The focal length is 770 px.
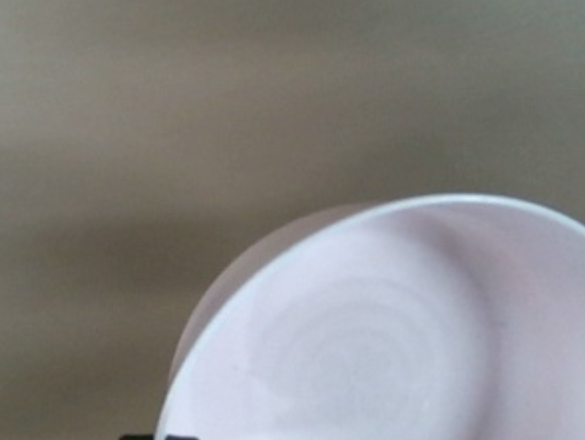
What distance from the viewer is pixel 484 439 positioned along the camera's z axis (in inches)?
8.64

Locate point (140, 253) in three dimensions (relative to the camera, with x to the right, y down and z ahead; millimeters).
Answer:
(-59, 13, 293)

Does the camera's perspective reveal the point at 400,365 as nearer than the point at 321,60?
Yes

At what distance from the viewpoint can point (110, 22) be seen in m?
0.268

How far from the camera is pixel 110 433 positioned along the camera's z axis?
12.21 inches

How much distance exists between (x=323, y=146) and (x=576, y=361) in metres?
0.130

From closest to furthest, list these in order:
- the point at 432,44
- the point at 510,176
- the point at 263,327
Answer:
the point at 263,327
the point at 432,44
the point at 510,176

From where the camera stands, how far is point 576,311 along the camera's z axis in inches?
7.81

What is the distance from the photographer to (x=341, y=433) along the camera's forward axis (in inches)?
8.59

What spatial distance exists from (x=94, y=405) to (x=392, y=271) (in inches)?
6.03

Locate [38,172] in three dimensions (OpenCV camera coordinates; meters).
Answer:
(-0.093, -0.018, 0.275)

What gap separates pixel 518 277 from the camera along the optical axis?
0.206 meters

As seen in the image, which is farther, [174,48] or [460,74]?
[460,74]

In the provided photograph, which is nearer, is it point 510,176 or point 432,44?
point 432,44

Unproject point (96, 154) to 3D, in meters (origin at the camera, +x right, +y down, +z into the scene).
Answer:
(-0.073, -0.024, 0.279)

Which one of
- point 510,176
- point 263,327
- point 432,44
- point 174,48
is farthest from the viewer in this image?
point 510,176

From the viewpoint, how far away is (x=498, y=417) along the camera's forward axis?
219 mm

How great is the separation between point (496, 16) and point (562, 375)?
0.152m

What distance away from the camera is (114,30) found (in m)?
0.269

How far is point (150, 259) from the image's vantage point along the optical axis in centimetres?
29.5

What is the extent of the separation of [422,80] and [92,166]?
13.0cm

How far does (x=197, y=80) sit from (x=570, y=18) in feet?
0.481

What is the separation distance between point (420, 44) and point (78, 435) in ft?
0.673
